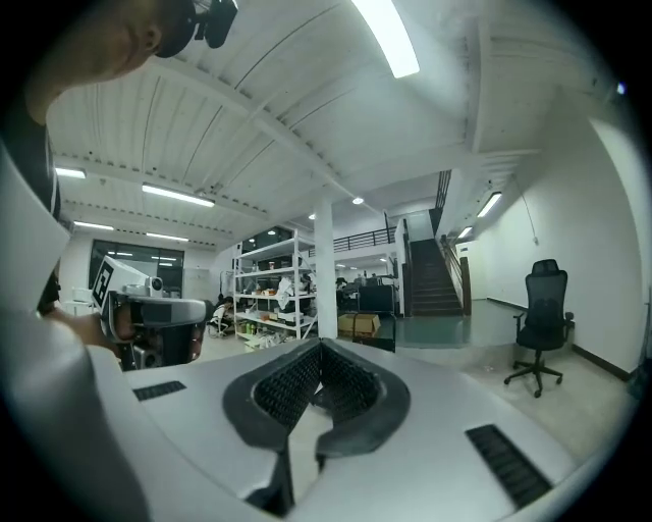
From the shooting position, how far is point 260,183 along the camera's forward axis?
2354 millimetres

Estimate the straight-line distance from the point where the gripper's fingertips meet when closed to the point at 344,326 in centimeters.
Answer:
260.3

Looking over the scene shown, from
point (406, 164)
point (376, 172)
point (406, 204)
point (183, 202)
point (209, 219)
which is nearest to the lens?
point (406, 164)

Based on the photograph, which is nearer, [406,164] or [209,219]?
[406,164]

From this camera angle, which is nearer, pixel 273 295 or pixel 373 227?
pixel 273 295

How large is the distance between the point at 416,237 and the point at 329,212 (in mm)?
7128

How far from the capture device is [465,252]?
4182 millimetres

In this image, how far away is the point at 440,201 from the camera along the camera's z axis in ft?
14.411

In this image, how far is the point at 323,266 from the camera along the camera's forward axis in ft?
7.966

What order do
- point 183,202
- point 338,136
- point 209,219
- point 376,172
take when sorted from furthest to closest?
point 209,219
point 183,202
point 376,172
point 338,136

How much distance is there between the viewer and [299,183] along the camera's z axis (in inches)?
97.07

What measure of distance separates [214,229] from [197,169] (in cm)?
281.4

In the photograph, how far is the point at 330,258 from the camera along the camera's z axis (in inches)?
99.55

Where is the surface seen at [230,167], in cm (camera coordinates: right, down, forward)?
(-135.5, -143.3, 187.2)

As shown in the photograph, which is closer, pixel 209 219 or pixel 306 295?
pixel 306 295

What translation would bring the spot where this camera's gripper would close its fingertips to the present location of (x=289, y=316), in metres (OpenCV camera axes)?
(-0.452, 0.683, 1.988)

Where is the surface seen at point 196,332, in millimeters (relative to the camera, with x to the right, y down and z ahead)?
(-159, 86, 153)

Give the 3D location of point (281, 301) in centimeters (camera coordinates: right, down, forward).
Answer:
(-59.2, 53.7, 217.8)

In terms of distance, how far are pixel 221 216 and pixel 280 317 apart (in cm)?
298.1

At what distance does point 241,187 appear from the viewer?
2.387 m

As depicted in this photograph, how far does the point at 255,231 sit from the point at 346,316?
319.3cm

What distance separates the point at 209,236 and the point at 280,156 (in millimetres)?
3973

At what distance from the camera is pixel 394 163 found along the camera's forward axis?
1.909m

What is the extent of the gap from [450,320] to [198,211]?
5.955 m

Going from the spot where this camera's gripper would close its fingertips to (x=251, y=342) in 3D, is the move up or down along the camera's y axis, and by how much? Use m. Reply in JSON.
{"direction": "down", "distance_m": 1.206}

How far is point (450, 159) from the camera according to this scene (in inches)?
58.49

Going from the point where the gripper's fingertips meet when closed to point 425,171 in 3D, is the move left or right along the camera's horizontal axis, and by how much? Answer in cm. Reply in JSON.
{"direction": "right", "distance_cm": 144.6}
